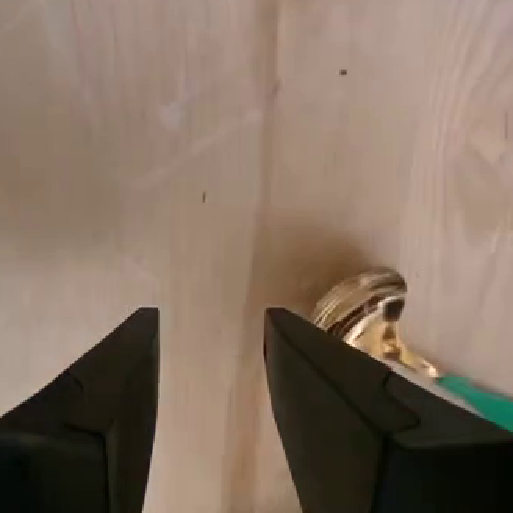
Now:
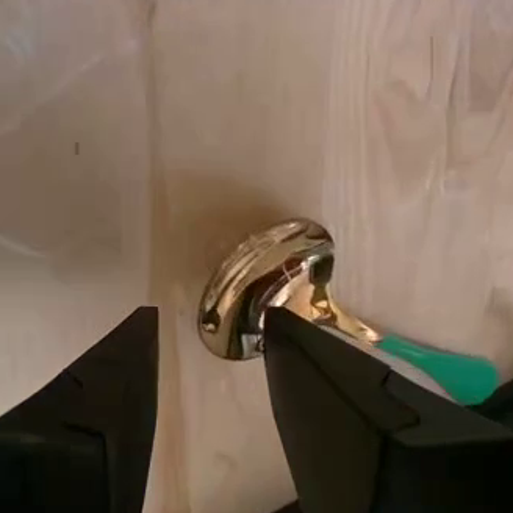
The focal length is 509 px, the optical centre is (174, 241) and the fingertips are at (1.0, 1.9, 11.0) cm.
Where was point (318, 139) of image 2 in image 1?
[399, 198]
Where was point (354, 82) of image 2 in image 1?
[434, 149]
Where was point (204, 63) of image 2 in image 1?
[311, 132]
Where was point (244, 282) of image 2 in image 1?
[333, 317]
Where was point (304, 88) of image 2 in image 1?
[391, 154]
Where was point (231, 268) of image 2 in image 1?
[324, 306]
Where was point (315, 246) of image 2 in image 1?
[391, 290]
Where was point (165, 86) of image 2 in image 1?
[278, 149]
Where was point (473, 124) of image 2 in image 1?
out of view
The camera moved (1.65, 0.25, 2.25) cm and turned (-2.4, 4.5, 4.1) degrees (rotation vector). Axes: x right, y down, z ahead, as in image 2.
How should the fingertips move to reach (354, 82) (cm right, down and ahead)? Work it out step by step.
Same point in image 1: (434, 149)
Lens distortion: small
With the camera's turn undone = (434, 149) rotated by (2.4, -4.5, -4.1) degrees = (380, 114)
Shift in y = 114 - 82 = 32 px
Pixels from centre = 114 - 241 = -127 px
Depth = (focal length * move down - pixels from centre * move ahead) / shift = (509 * 0.25 - (-127) * 2.25) / 32 = (127.25 - (-285.75)) / 32 = 413 / 32 = 12.9 cm
Right of the camera = (x - centre x) * depth / focal length = (354 - 174) * 12.9 / 509 = 4.6 cm
Down from the camera = (y - centre y) * depth / focal length = (82 - 241) * 12.9 / 509 = -4.0 cm
From the fingertips = (right, down, depth) - fingertips = (4.6, -4.0, 12.9) - (1.0, 1.9, 11.0) = (3.6, -5.9, 1.9) cm
Between the fingers? no
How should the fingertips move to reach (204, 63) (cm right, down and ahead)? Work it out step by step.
Same point in image 1: (311, 132)
Lens distortion: small
With the camera's turn undone = (311, 132) rotated by (2.4, -4.5, -4.1) degrees = (261, 104)
Shift in x = 261 - 204 = 57 px
Pixels from centre = 261 - 174 = 87 px
Depth = (focal length * move right - pixels from centre * move ahead) / shift = (509 * 1.65 - 87 * 2.25) / 57 = (839.85 - 195.75) / 57 = 644.1 / 57 = 11.3 cm
Right of the camera = (x - centre x) * depth / focal length = (204 - 174) * 11.3 / 509 = 0.7 cm
Down from the camera = (y - centre y) * depth / focal length = (63 - 241) * 11.3 / 509 = -4.0 cm
From the fingertips = (right, down, depth) - fingertips = (0.7, -4.0, 11.3) - (1.0, 1.9, 11.0) = (-0.3, -5.9, 0.3) cm
Between the fingers? no
